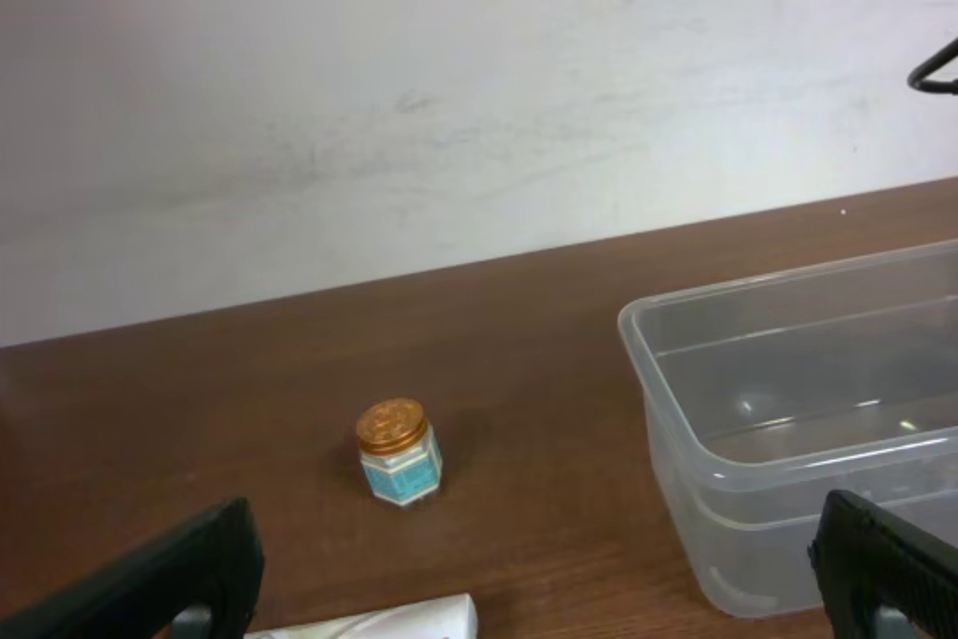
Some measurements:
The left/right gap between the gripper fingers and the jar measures 7.7 centimetres left.
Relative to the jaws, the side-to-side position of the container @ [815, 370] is 15.8 centimetres right.
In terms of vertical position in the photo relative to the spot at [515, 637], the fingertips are further up.
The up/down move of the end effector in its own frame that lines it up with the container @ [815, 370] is 10.0 centimetres down.
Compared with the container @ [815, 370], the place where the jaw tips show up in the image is lower.
